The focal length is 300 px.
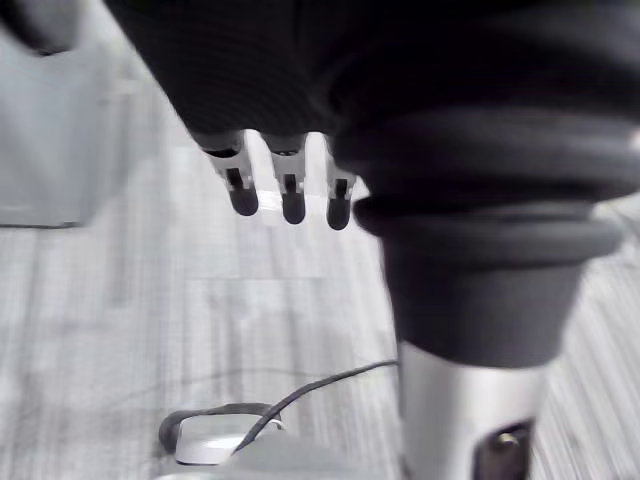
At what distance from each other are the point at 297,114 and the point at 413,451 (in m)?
0.117

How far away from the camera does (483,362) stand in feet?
0.284

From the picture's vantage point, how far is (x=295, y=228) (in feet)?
2.231

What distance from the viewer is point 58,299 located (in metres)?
0.492

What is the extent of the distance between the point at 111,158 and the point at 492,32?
72.3 centimetres

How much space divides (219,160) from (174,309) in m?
0.496

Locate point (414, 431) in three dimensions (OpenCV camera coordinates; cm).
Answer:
(3.0, 6.3, 10.4)

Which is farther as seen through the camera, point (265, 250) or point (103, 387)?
point (265, 250)

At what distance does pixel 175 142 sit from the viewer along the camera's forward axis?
65.5 cm

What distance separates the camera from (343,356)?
0.617 meters

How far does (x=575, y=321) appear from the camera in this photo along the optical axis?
3.006 ft

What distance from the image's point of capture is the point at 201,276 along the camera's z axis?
1.880ft

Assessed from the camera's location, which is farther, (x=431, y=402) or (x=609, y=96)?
(x=431, y=402)

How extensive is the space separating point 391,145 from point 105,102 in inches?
31.31

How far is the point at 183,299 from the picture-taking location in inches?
21.63

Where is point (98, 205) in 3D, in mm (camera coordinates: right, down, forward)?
(-422, -82, 556)

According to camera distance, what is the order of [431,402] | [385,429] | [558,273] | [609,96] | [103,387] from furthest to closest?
[385,429] → [103,387] → [431,402] → [558,273] → [609,96]

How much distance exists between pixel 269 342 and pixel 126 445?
255 mm

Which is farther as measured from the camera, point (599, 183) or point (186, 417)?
point (186, 417)

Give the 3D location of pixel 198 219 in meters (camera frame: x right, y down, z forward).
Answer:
(-0.262, -0.061, 0.610)

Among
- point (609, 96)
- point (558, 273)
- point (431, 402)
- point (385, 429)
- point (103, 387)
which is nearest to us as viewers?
point (609, 96)

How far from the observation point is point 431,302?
8.9 centimetres

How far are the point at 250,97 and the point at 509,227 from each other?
6.8 centimetres
